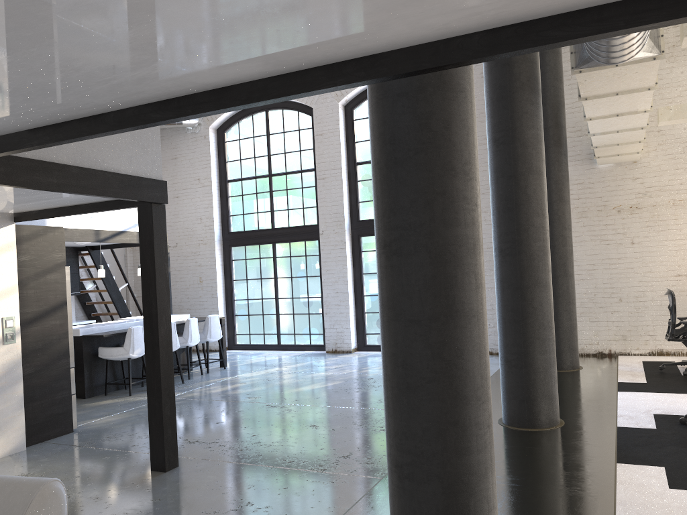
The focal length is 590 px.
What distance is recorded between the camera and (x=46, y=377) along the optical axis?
606 cm

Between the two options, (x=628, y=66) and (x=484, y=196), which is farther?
(x=484, y=196)

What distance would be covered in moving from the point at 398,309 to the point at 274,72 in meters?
1.22

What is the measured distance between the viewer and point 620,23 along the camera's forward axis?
1.69 m

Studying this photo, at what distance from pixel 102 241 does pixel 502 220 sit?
635 cm

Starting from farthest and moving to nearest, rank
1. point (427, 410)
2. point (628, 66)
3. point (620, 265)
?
point (620, 265)
point (628, 66)
point (427, 410)

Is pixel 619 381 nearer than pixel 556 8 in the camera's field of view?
No

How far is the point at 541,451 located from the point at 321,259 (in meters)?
7.11

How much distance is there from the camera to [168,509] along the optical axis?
4054 mm

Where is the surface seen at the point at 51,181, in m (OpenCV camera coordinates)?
(-1.95, -0.57, 3.97)

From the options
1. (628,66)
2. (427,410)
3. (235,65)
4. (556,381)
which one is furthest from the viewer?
(556,381)

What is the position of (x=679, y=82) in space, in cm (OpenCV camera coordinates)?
(502, -276, 889)

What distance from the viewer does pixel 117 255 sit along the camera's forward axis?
13175 millimetres

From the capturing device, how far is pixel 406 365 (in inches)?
109

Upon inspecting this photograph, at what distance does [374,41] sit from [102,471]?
14.5 ft

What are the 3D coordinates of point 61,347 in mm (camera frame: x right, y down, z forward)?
(-2959, 850, 6239)

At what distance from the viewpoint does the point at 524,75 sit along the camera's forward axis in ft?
18.1

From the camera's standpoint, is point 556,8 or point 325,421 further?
point 325,421

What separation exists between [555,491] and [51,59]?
383cm

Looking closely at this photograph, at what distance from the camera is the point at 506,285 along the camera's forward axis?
221 inches

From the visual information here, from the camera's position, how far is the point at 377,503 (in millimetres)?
3965

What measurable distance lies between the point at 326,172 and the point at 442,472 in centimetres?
915

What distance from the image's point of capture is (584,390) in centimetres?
700
